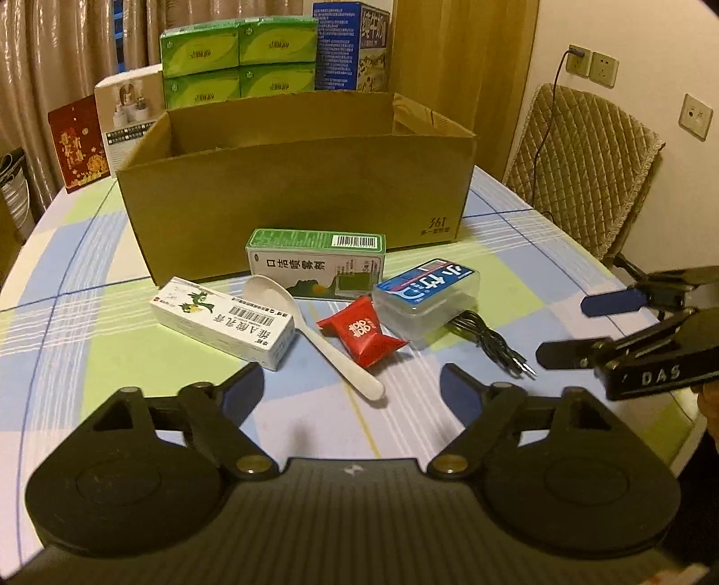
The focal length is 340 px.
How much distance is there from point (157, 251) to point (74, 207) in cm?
35.7

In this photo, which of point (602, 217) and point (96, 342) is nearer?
point (96, 342)

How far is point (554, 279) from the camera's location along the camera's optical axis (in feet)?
1.203

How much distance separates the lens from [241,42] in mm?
445

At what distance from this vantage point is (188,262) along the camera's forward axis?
0.307 m

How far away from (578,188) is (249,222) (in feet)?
2.958

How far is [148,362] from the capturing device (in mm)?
247

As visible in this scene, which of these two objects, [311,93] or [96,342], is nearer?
[96,342]

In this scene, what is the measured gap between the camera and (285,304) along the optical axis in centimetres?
29.6

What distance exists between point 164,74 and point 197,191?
388 millimetres

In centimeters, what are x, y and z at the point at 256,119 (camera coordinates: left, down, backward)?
(14.2, -24.1, -43.2)

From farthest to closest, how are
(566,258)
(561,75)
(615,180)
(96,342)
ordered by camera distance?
1. (561,75)
2. (615,180)
3. (566,258)
4. (96,342)

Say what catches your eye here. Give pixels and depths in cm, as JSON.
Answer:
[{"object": "brown cardboard box", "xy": [296, 197], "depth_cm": 29.7}, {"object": "green-and-white spray carton", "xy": [317, 263], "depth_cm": 29.2}]

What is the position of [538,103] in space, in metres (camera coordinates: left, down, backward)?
(-0.569, -0.560, -0.807)

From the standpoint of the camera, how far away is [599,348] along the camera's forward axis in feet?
0.490

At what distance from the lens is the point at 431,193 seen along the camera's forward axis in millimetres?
341

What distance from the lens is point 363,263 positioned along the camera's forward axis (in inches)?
11.45

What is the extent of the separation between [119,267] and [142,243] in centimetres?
10.2
